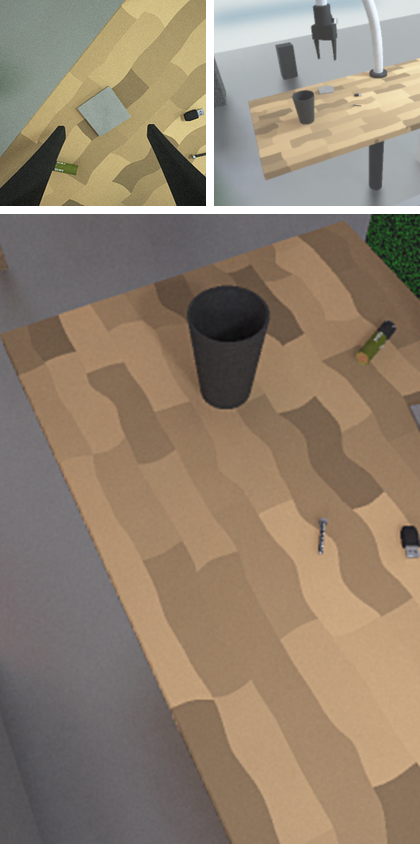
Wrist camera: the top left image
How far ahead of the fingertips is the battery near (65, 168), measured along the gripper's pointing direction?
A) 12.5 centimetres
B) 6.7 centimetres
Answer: A
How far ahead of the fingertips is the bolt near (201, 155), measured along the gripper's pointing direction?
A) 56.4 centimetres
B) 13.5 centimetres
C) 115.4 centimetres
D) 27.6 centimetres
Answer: B
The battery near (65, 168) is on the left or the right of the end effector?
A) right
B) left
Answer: B
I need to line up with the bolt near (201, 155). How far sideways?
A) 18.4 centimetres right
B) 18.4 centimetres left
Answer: A
